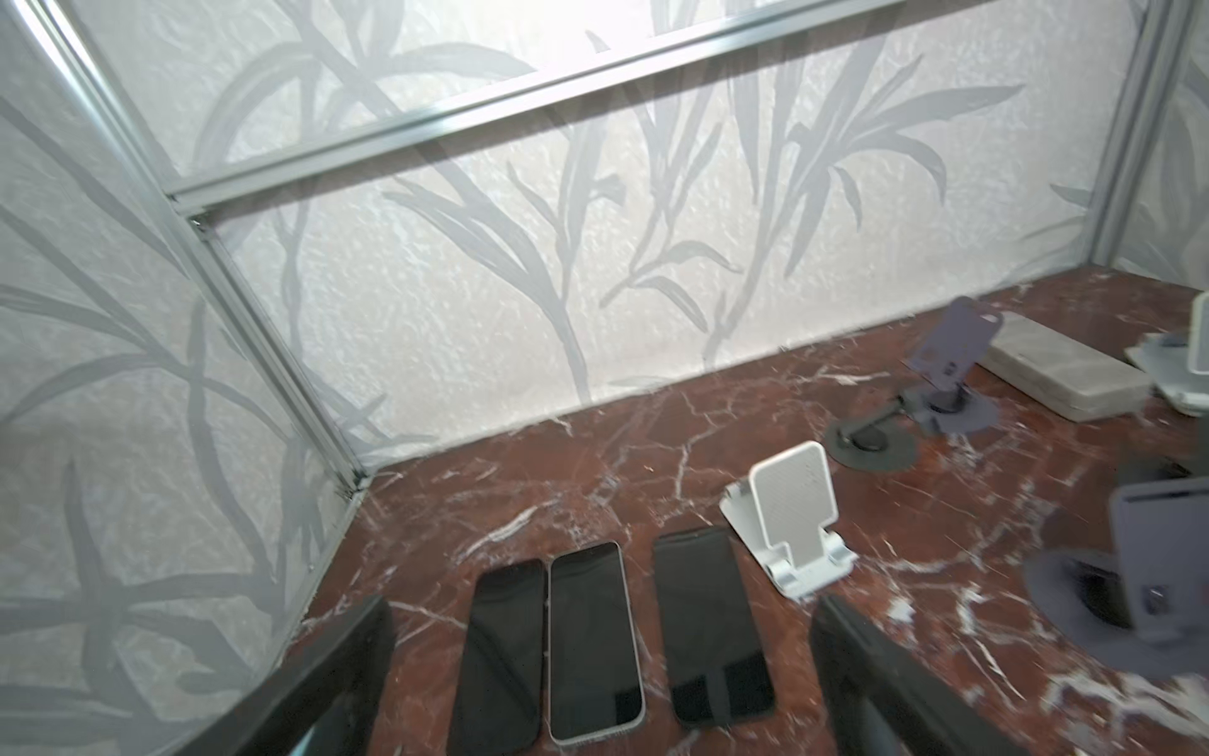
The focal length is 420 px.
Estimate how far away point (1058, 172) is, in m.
0.606
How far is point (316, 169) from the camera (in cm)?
47.5
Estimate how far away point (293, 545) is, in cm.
55.5
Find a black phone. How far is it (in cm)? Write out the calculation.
Location: (720, 681)
Endpoints: (663, 635), (753, 619)
Size in pixels = √((753 − 663)² + (635 − 619)²) = 91 px
Physical size ≈ 7.1 cm
Distance from the camera = focal length × physical size ÷ size in pixels = 420 × 7.1 ÷ 91 = 32.8 cm
